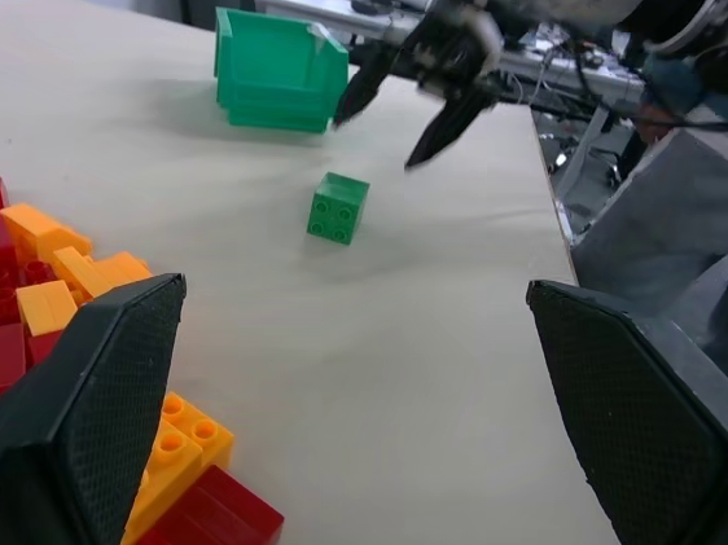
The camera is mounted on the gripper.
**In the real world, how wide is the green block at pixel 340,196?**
3.0 centimetres.

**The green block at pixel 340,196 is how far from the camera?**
31.0 centimetres.

